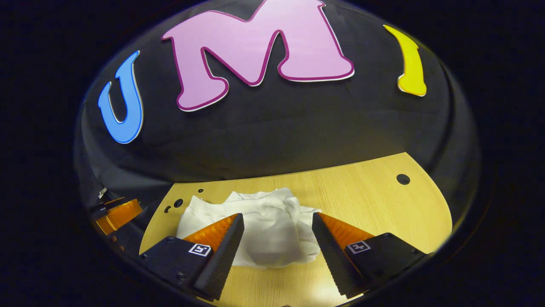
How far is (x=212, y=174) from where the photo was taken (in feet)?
1.538

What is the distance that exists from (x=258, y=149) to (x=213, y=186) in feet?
0.897

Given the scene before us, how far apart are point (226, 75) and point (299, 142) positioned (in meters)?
0.251

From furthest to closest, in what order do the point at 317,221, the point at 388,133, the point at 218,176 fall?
the point at 218,176, the point at 388,133, the point at 317,221

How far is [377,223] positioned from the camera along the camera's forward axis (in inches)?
8.46

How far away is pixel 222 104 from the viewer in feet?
0.844

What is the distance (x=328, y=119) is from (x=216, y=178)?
44.8cm

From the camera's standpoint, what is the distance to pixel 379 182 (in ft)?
1.041

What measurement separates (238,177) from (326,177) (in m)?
0.305

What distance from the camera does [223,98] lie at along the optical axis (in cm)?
24.6

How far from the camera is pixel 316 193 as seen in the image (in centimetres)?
36.2

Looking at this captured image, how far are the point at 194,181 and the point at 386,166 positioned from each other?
76.5 centimetres

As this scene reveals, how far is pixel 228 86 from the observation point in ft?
0.737

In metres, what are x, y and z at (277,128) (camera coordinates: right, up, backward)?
(0.010, 0.076, -0.312)

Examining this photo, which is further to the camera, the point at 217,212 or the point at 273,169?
the point at 273,169

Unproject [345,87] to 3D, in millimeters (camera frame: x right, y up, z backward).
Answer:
(155, 168, -227)

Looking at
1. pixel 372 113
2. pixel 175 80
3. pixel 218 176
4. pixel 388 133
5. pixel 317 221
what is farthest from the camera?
pixel 218 176

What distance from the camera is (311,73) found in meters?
0.209

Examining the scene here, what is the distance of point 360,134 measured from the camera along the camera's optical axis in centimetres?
32.1

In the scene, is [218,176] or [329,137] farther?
[218,176]

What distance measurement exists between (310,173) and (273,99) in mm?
295

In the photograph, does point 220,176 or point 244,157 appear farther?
point 220,176

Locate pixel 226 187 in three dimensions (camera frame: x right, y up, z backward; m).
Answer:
(-0.173, -0.127, -0.470)
